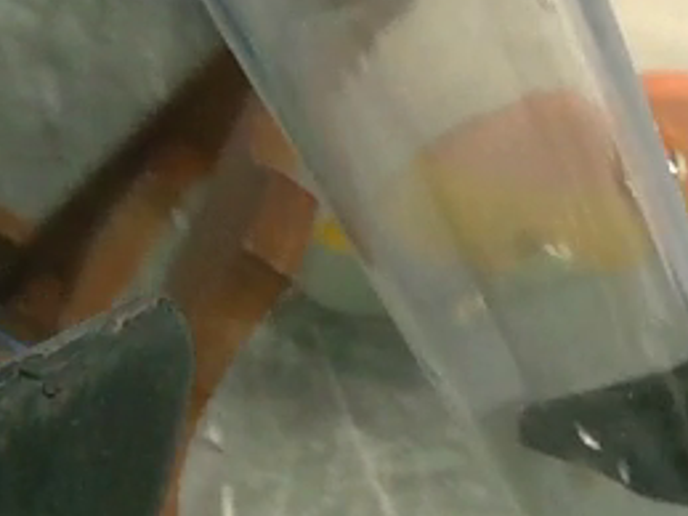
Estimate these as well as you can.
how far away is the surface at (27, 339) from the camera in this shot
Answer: In this image, the depth of the surface at (27, 339) is roughly 19.4in.
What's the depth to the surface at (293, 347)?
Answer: The surface at (293, 347) lies at roughly 24.0in from the camera.
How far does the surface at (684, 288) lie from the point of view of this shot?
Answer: The camera is separated from the surface at (684, 288) by 8.5in.
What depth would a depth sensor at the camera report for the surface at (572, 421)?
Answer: The surface at (572, 421) appears at a camera distance of 8.8in.
